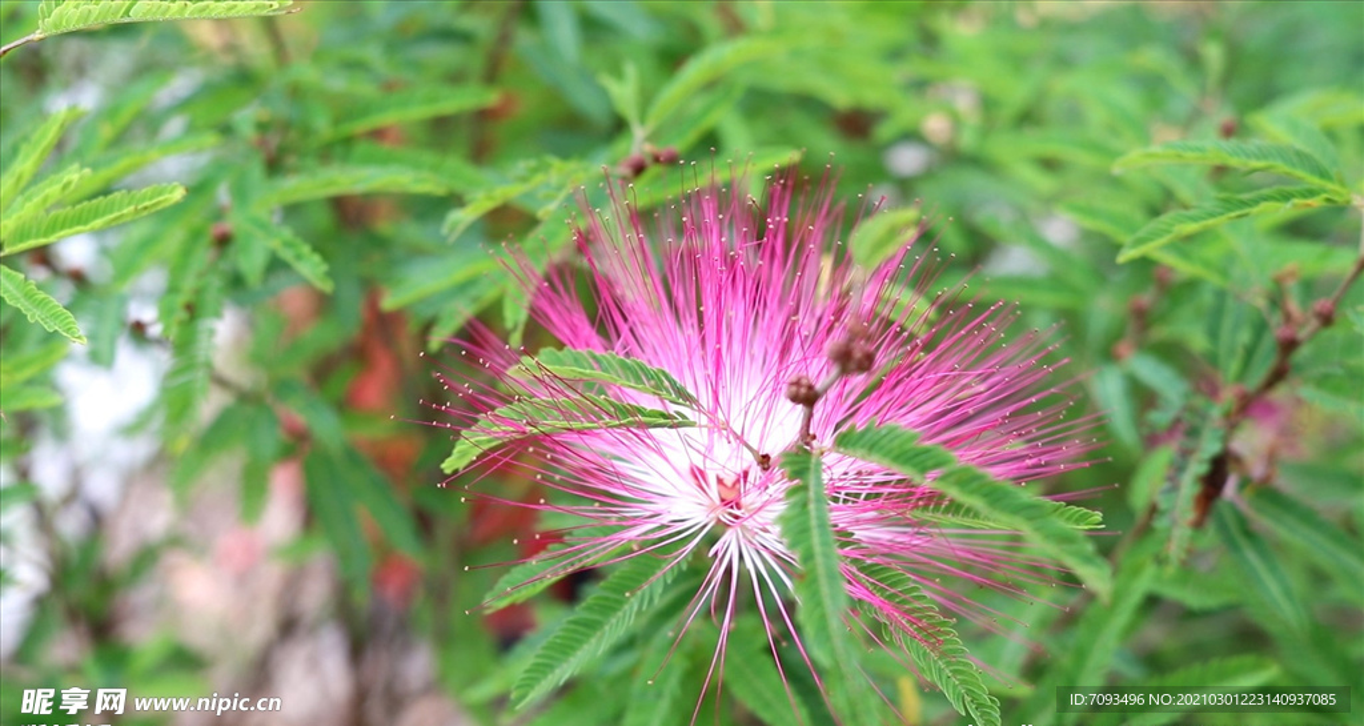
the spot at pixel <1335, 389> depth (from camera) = 15.3 cm
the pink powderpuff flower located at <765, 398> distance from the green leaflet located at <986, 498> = 3.1 cm
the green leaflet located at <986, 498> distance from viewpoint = 10.5 cm
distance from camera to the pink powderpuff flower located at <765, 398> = 13.0 cm
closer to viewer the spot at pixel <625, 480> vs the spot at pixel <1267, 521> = the spot at pixel <625, 480>
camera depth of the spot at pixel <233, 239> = 16.6 cm
